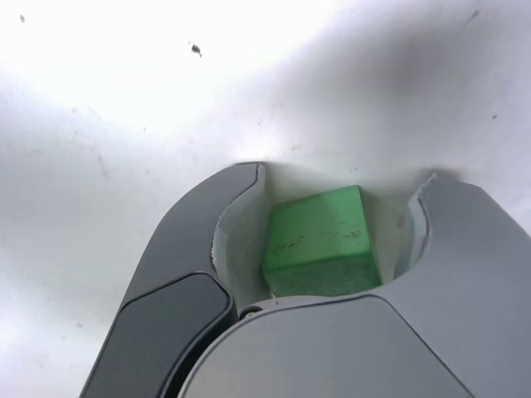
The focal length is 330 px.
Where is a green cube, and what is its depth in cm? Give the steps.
Pixel: (319, 248)
Edges: (264, 260), (368, 236)
Size in pixels = √((368 − 264)² + (260 − 236)²) = 107 px
Real size ≈ 3.8 cm
Distance = focal length × real size / size in pixels = 330 × 3.8 / 107 = 11.7 cm
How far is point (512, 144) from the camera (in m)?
0.119
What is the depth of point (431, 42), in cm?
10.3
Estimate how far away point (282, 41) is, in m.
0.108
